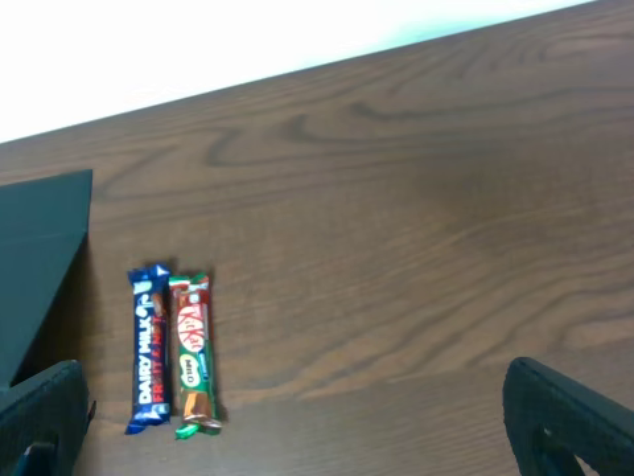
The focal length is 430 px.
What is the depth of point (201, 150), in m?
0.476
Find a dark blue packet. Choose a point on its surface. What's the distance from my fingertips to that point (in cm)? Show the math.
Where the fingertips would meet: pixel (288, 393), depth ≈ 9.5 cm
Dark blue packet: pixel (148, 278), depth ≈ 40.6 cm
Forward = object depth - fingertip depth = 40.6 - 9.5 = 31.1 cm
Right of the fingertips ≈ -13.3 cm
Down from the fingertips ≈ 0.5 cm
Straight-line distance = sqrt(forward^2 + right^2 + down^2) = sqrt(31.1^2 + (-13.3)^2 + 0.5^2) = 33.8 cm
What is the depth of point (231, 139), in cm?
47.5
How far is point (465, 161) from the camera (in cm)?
42.2
